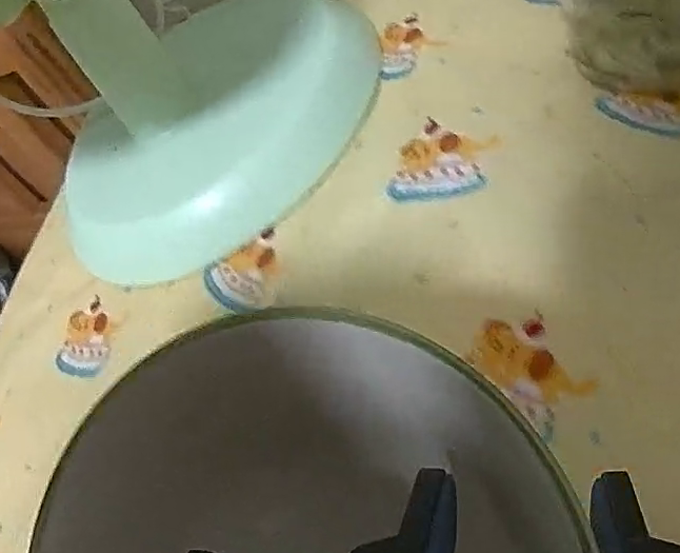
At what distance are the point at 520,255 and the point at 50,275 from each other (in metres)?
0.230

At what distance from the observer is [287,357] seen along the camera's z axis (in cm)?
13.8

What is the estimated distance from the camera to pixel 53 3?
0.732ft

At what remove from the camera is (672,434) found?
15.2 centimetres

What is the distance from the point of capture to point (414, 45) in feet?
0.906

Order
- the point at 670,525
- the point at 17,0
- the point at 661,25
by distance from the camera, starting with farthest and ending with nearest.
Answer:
the point at 17,0
the point at 661,25
the point at 670,525

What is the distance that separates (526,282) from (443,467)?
3.46 inches

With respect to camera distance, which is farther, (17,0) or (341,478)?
(17,0)

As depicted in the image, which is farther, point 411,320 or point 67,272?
point 67,272

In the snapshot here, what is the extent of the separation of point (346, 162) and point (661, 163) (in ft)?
0.390

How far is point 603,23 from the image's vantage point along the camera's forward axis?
0.629 ft

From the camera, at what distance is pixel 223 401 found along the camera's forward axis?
0.478ft

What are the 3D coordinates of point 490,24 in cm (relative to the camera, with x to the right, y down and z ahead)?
(6.0, -11.2, 26.6)

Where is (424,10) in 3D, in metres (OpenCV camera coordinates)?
(0.034, -0.127, 0.289)

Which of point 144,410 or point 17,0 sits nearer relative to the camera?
point 144,410

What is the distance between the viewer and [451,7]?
0.927 ft

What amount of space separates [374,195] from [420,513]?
15.3cm

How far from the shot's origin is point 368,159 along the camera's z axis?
250mm

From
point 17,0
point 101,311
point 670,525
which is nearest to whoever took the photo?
point 670,525

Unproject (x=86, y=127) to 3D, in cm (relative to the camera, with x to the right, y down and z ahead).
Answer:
(-14.0, -7.9, 32.7)

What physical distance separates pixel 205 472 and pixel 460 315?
0.302 ft

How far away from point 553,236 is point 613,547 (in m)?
0.126

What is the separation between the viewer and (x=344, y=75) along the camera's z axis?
0.876 feet
